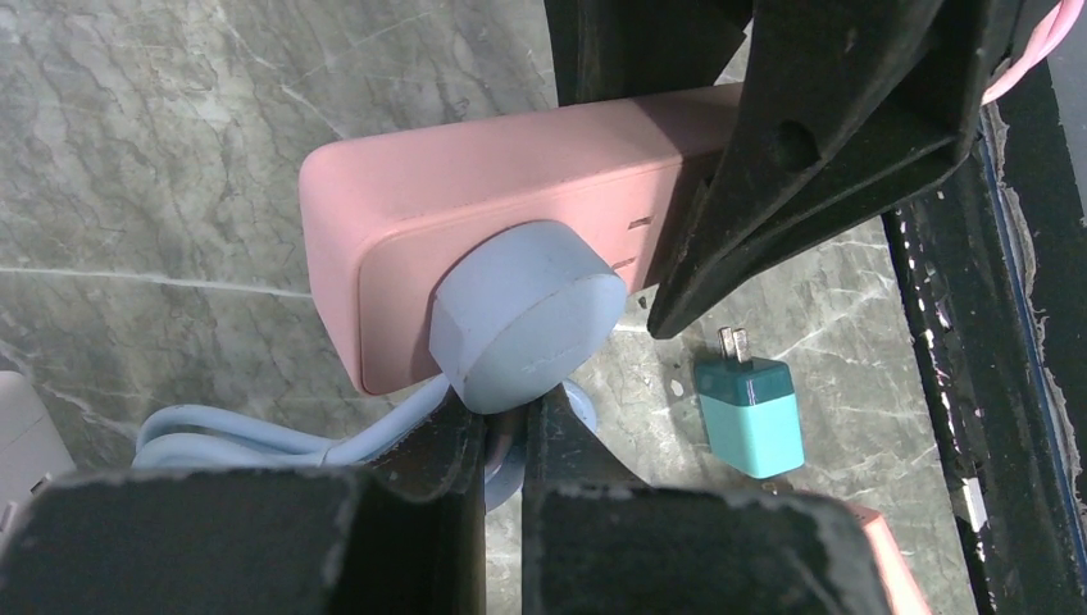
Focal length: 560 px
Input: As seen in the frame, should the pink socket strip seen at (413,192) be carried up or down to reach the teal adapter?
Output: Down
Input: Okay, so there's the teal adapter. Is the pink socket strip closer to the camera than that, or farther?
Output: Closer
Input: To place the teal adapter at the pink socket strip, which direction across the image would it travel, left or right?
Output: Left
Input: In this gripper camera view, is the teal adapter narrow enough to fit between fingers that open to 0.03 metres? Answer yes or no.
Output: No
